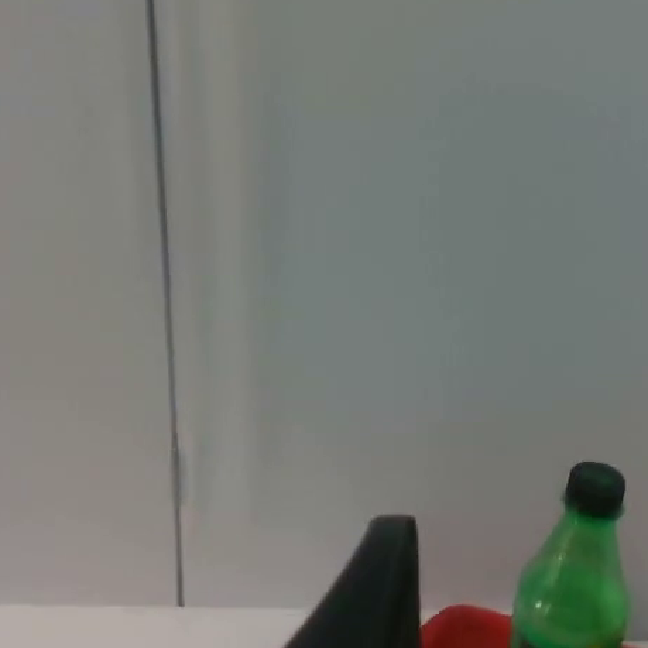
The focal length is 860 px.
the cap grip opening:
2.8 cm
